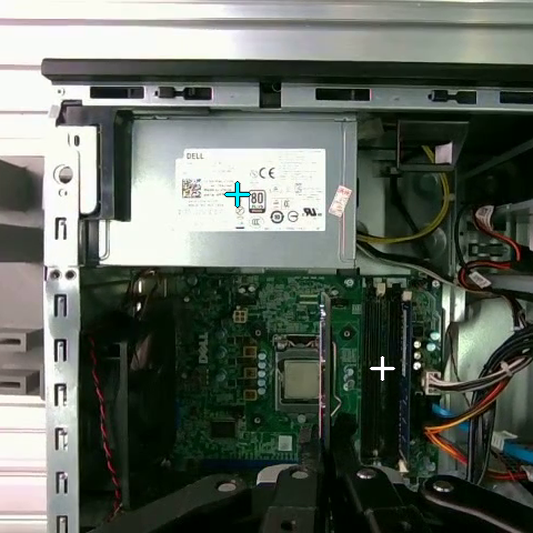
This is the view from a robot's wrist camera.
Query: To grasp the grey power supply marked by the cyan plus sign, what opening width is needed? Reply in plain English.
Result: The grey power supply marked by the cyan plus sign: about 3.1 inches.
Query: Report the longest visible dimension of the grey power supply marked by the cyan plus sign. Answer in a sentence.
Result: It's about 4.6 inches long.
